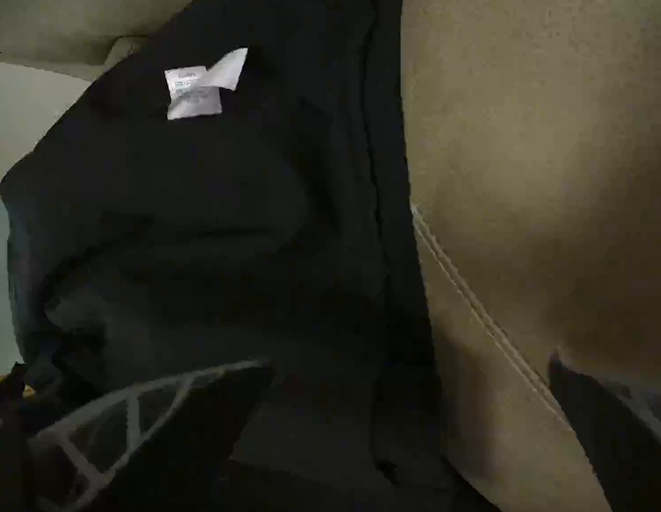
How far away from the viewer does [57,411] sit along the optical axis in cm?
22.9

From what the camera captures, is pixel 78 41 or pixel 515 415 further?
pixel 78 41

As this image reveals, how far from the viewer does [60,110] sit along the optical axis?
3.897ft

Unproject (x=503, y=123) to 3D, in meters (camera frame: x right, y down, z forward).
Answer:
(0.049, -0.039, 0.118)

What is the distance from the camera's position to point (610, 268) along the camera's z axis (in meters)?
0.099

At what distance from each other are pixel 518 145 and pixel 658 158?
0.132 ft

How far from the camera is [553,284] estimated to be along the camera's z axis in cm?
11.8

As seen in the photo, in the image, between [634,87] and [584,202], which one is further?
[584,202]

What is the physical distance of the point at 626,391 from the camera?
0.075 meters

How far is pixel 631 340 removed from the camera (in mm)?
100

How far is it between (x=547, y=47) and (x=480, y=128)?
33 millimetres

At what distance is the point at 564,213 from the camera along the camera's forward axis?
10.7 centimetres

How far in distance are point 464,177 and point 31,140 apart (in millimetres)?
1456

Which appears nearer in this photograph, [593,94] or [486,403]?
[593,94]

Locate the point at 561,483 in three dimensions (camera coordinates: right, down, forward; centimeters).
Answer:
(8.1, 8.3, 13.9)

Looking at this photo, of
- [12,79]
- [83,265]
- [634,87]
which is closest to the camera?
[634,87]

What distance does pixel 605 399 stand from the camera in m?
0.078

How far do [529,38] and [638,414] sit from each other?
93 millimetres

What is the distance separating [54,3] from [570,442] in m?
0.595

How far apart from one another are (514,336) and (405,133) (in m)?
0.090

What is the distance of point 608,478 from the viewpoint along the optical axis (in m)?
0.077

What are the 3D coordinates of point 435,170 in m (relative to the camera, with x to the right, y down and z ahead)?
(0.037, -0.031, 0.155)

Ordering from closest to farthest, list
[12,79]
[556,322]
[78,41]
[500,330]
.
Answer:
1. [556,322]
2. [500,330]
3. [78,41]
4. [12,79]
